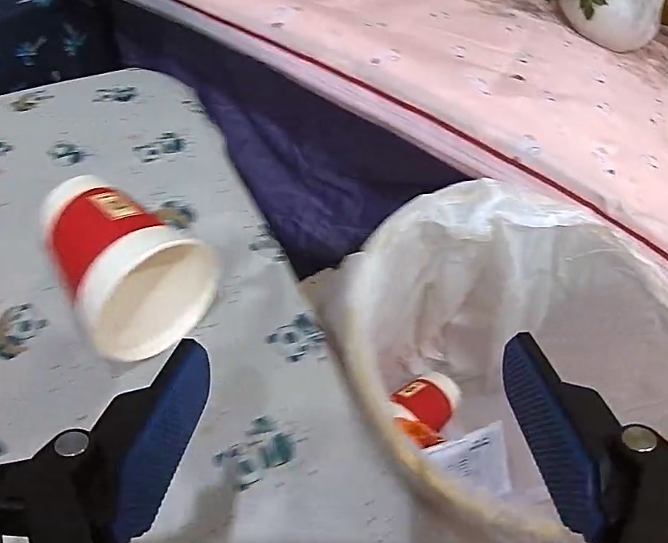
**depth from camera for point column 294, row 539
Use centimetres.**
around 19.1 cm

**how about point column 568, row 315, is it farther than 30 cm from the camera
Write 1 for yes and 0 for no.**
1

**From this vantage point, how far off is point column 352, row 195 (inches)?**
around 27.1 in

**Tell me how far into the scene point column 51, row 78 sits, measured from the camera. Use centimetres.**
around 63.4 cm

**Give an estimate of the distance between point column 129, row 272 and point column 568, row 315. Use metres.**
around 0.341 m

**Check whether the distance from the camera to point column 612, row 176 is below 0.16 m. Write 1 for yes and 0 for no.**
0

